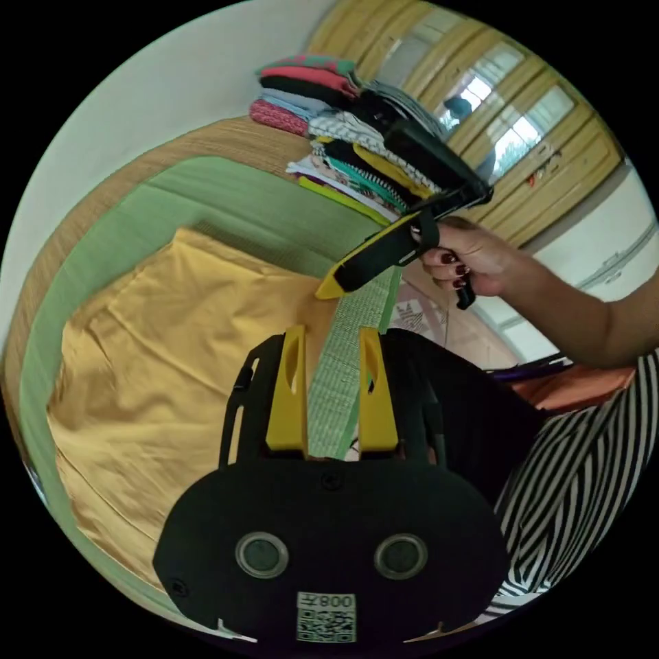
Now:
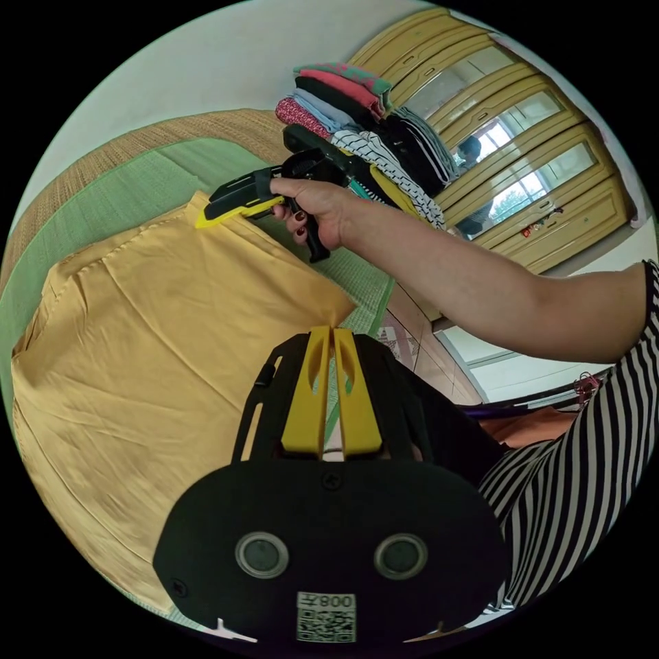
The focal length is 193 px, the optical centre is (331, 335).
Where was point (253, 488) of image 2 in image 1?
on the gripper
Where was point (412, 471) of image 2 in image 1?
on the gripper
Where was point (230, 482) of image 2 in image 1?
on the gripper
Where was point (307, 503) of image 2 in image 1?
on the gripper
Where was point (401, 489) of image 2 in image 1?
on the gripper
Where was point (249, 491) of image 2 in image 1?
on the gripper
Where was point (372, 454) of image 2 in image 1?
on the gripper
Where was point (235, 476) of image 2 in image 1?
on the gripper
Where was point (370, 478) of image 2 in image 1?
on the gripper
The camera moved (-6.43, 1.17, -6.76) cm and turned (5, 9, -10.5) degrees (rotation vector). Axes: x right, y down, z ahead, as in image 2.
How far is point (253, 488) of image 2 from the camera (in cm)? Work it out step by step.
In image 1: it moves with the camera, so can't triangulate
Depth ~ 4.3 cm
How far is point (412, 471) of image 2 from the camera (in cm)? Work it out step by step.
In image 1: it moves with the camera, so can't triangulate
Depth ~ 4.7 cm
